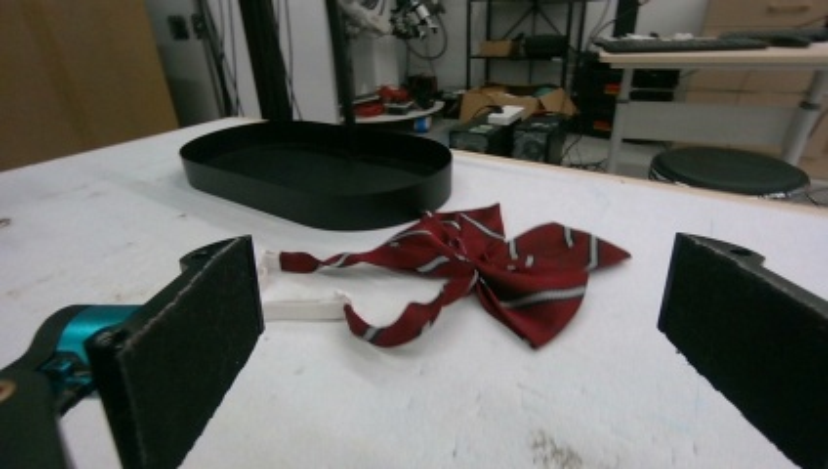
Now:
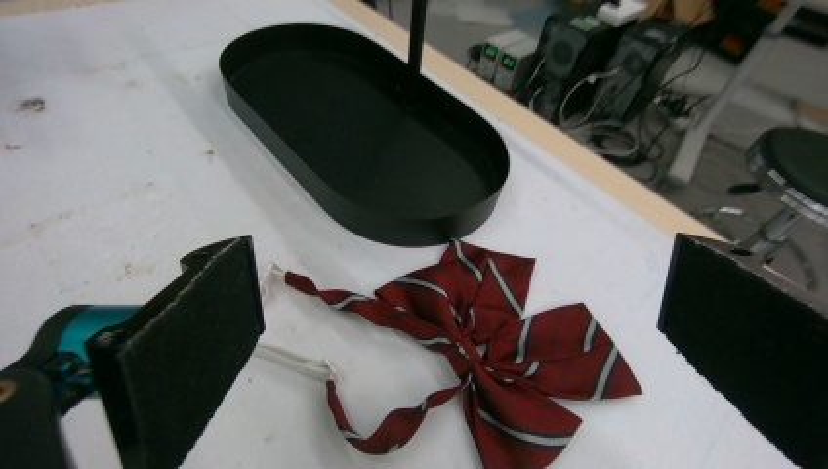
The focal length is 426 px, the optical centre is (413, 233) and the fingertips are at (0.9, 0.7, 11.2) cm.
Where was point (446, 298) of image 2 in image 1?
[433, 235]
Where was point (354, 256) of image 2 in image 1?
[340, 243]
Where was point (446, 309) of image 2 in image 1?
[436, 239]
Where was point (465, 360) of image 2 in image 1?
[467, 264]
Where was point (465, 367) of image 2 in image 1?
[469, 268]
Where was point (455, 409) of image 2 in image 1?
[473, 308]
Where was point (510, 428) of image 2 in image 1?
[529, 296]
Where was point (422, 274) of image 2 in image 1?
[406, 230]
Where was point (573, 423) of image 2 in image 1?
[583, 276]
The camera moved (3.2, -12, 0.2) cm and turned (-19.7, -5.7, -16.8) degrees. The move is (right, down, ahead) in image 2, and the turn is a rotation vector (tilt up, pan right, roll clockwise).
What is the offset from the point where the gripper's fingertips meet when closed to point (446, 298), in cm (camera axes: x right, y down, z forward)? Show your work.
In image 1: (433, 235)
Lens distortion: small
With the camera's turn undone = (433, 235) rotated by (19.7, 5.7, 16.8) degrees = (499, 97)
Parallax in y = 97 - 298 = -201 px
Pixels from centre = 97 - 233 = -136 px
Depth = (focal length * move down - pixels from centre * move ahead) / parallax = (426 * (-12) - (-136) * 0.2) / (-201) = (-5112 - (-27.2)) / (-201) = -5084.8 / (-201) = 25.3 cm
Right of the camera = (x - centre x) * depth / focal length = (446 - 413) * 25.3 / 426 = 2.0 cm
Down from the camera = (y - centre y) * depth / focal length = (298 - 233) * 25.3 / 426 = 3.9 cm
Offset = (right, down, depth) - fingertips = (2.0, 3.9, 25.3) - (0.9, 0.7, 11.2) = (1.1, 3.2, 14.1) cm
Between the fingers? no
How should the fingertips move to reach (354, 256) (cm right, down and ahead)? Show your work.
In image 1: (340, 243)
Lens distortion: small
With the camera's turn undone = (340, 243) rotated by (19.7, 5.7, 16.8) degrees = (402, 78)
Parallax in y = 78 - 256 = -178 px
Pixels from centre = 78 - 233 = -155 px
Depth = (focal length * move down - pixels from centre * move ahead) / parallax = (426 * (-12) - (-155) * 0.2) / (-178) = (-5112 - (-31)) / (-178) = -5081 / (-178) = 28.5 cm
Right of the camera = (x - centre x) * depth / focal length = (354 - 413) * 28.5 / 426 = -3.9 cm
Down from the camera = (y - centre y) * depth / focal length = (256 - 233) * 28.5 / 426 = 1.5 cm
Offset = (right, down, depth) - fingertips = (-3.9, 1.5, 28.5) - (0.9, 0.7, 11.2) = (-4.8, 0.8, 17.3) cm
Between the fingers? no
